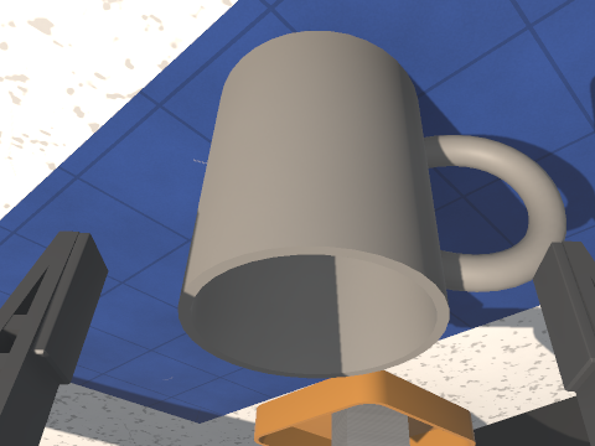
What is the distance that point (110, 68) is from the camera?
17.7 centimetres

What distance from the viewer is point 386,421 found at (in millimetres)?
362

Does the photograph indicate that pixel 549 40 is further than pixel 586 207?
No

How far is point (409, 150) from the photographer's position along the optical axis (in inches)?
5.64

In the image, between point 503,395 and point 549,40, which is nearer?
point 549,40

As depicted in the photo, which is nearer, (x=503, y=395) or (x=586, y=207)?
(x=586, y=207)

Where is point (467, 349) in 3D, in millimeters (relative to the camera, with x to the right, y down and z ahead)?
(103, 77, 323)

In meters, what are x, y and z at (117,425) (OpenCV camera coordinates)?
(-0.144, 0.162, 0.447)

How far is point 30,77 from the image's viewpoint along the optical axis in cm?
18.1

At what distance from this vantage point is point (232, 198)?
128mm

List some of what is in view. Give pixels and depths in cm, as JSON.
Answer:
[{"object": "tray", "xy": [358, 393], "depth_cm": 33.8}, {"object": "mug", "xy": [337, 191], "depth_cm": 12.1}, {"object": "cube", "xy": [370, 426], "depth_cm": 35.8}]

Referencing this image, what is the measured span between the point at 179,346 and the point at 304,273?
171 mm

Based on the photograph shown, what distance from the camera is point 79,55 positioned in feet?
0.57

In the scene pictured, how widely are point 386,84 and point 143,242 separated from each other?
0.14 m

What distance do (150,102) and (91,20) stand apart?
3.1cm

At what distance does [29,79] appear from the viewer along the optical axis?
0.597ft

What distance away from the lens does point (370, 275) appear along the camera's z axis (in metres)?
0.18

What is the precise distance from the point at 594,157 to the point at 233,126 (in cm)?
13.5
